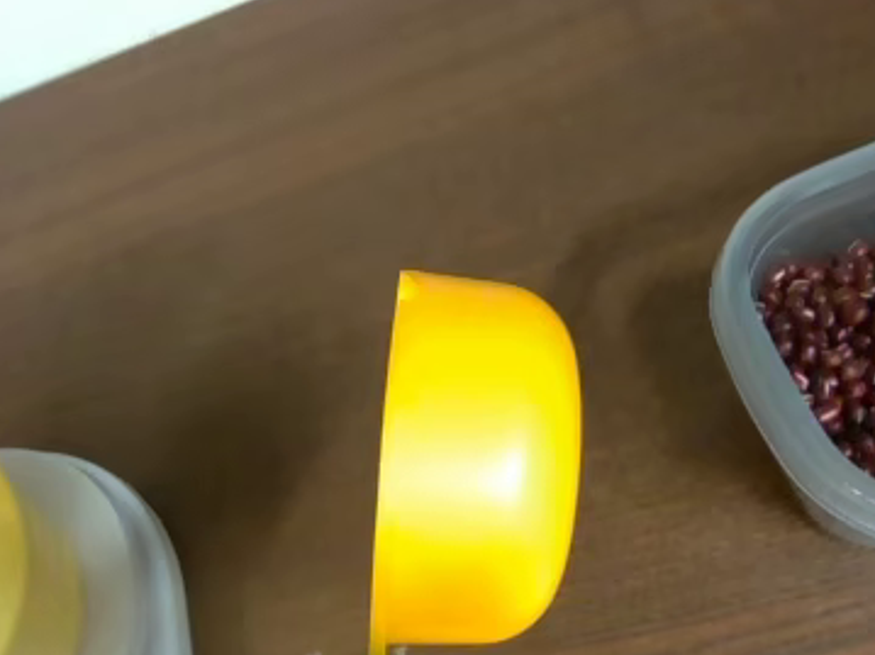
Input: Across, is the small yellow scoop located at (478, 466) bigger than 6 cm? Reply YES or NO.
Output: NO
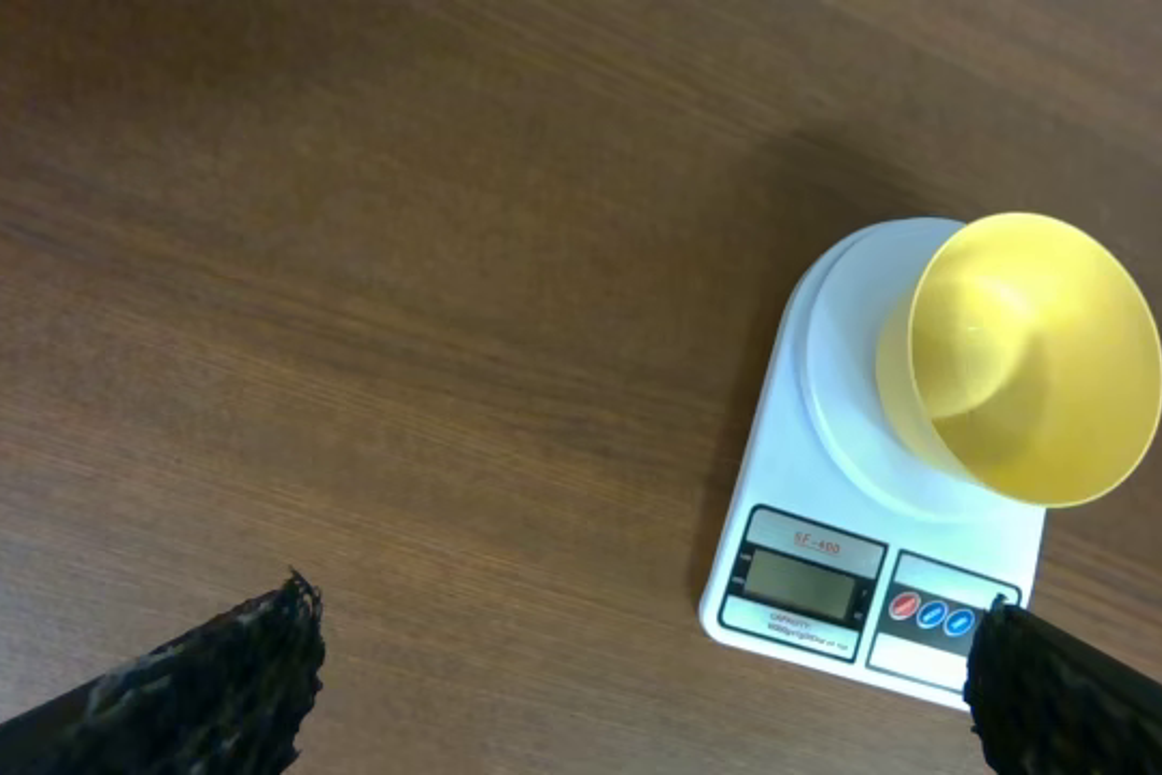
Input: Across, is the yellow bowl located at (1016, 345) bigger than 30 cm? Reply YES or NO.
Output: NO
